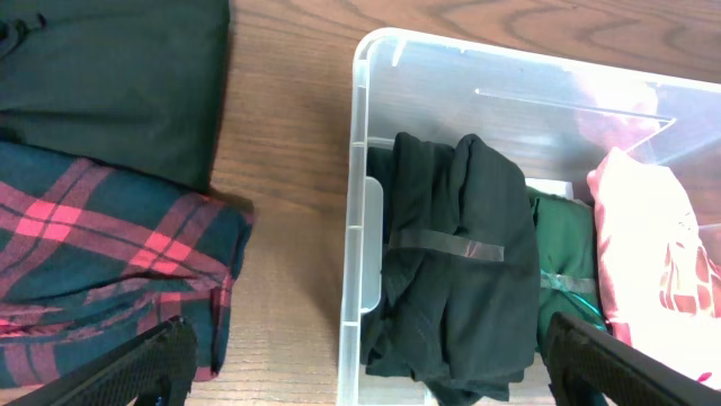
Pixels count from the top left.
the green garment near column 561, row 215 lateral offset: right: 0.167 m
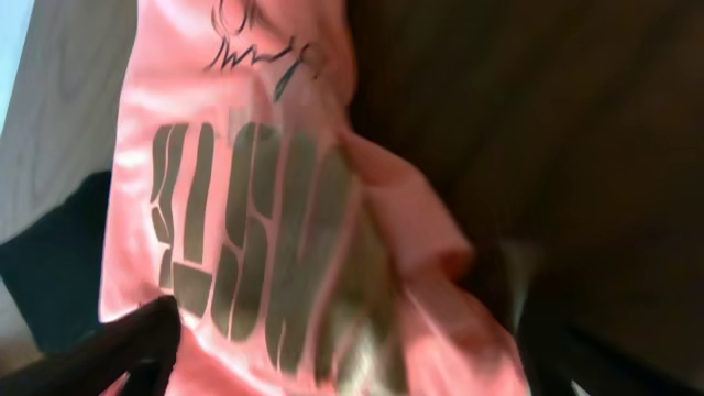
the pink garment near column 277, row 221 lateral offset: left: 0.019 m
